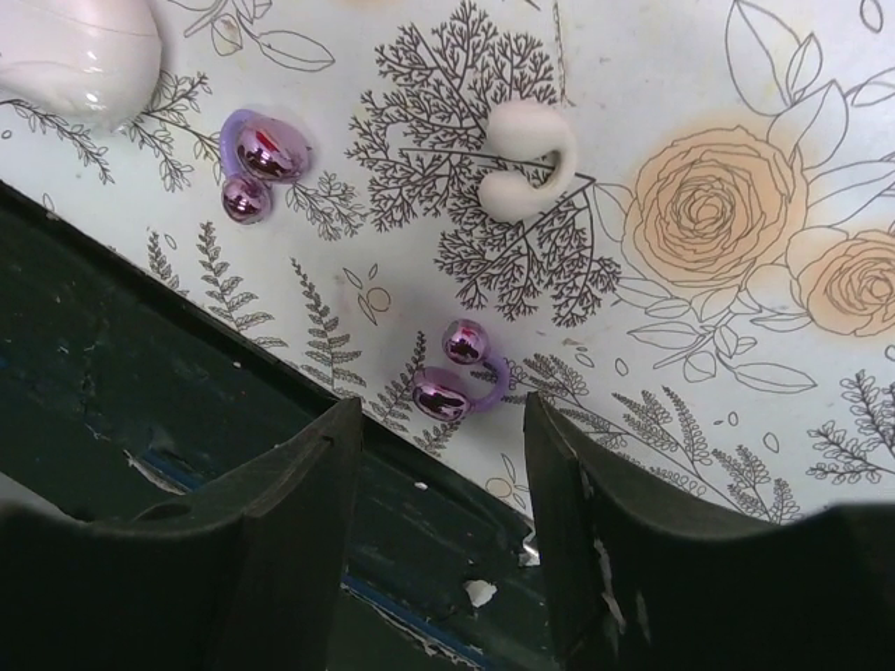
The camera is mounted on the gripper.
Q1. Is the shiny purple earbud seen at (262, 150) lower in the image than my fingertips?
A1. no

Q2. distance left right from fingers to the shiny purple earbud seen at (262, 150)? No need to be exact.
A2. 0.04 m to the left

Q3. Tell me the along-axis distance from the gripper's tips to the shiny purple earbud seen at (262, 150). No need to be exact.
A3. 0.04 m

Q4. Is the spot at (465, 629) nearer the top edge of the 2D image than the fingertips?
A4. no

